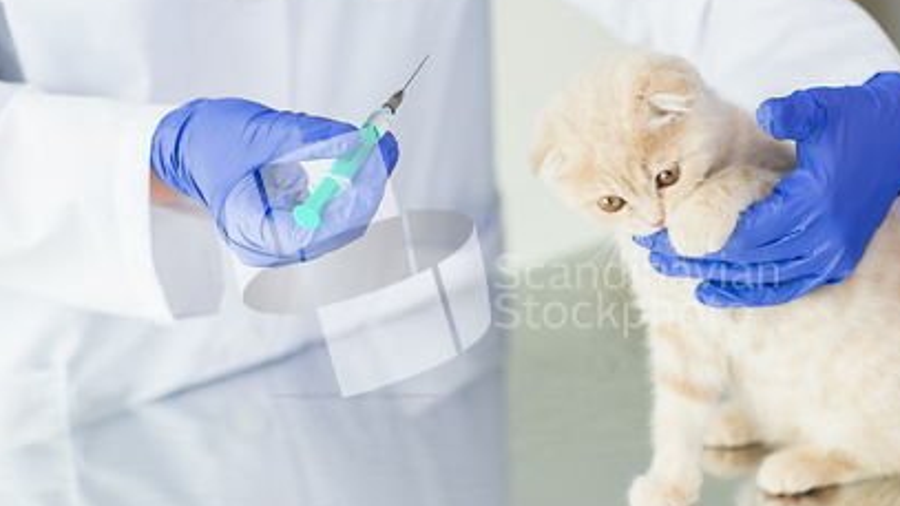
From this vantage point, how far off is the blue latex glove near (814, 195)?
799 mm.
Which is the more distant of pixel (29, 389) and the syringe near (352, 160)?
Pixel (29, 389).
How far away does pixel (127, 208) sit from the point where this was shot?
855 mm.
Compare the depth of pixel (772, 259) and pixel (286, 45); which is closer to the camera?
Pixel (772, 259).
